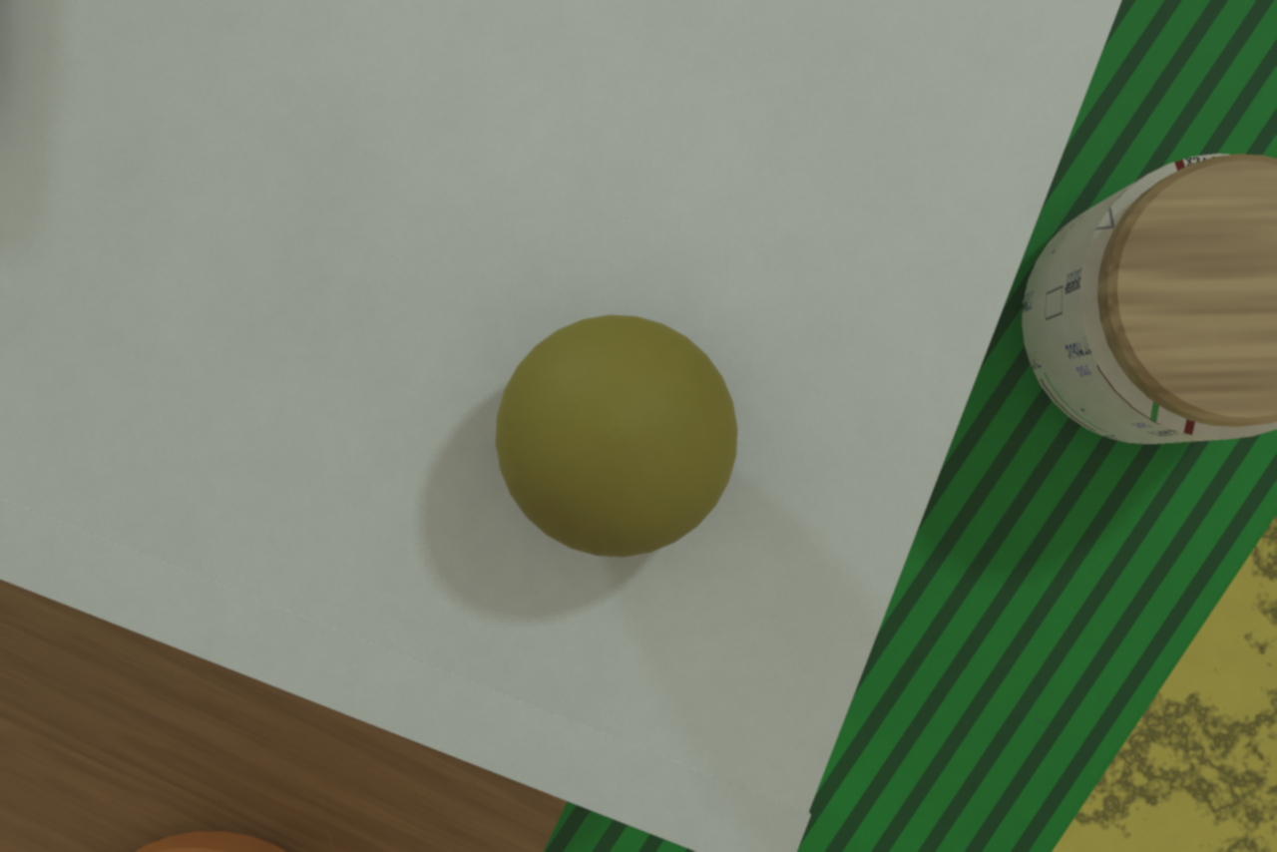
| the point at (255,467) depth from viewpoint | 35.2 cm. |
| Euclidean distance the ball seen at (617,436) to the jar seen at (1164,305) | 23.5 cm. |
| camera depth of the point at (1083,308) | 52.2 cm. |
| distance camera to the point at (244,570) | 35.1 cm. |
